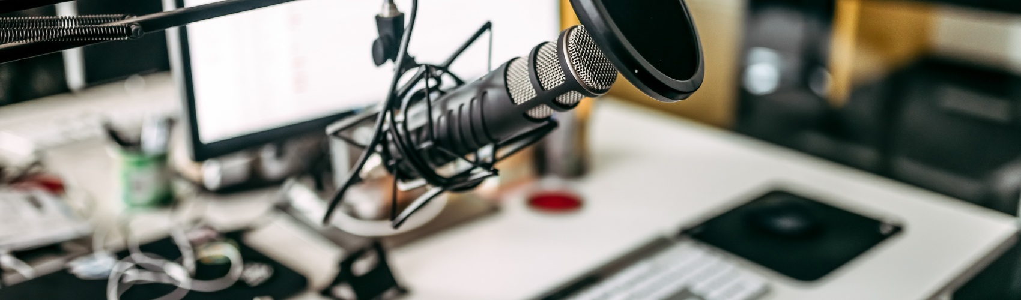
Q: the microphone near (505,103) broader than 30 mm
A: yes
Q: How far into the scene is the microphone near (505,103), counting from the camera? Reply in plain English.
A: Along the camera's viewing axis, the microphone near (505,103) is 93.7 cm out.
